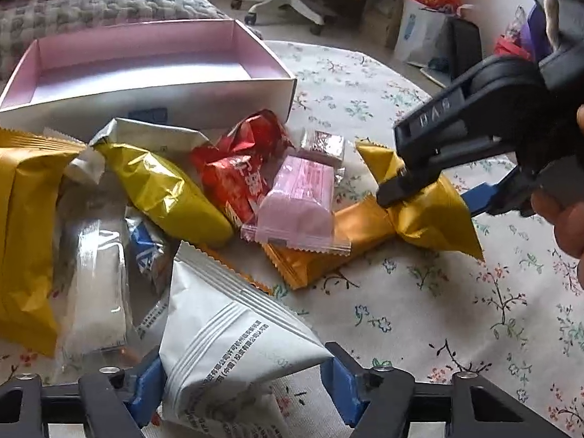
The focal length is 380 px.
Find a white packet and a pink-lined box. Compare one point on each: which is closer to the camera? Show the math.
White packet: at (229, 339), depth: about 12.0 cm
Pink-lined box: at (163, 87), depth: about 26.2 cm
Comparison: 12.0 < 26.2
Closer: white packet
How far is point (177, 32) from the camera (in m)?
0.395
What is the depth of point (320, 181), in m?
0.224
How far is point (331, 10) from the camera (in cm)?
169.2
